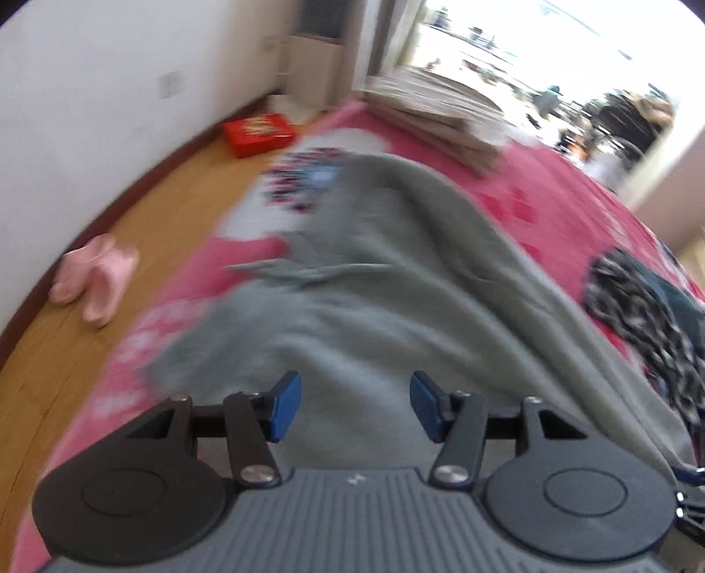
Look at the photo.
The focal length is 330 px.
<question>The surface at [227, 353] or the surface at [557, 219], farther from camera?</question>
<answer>the surface at [557, 219]</answer>
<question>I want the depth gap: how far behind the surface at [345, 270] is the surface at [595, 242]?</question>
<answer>20.0 centimeters</answer>
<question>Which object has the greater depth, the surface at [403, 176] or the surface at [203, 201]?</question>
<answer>the surface at [203, 201]</answer>
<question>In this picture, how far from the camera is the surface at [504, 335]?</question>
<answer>23.6 centimeters</answer>
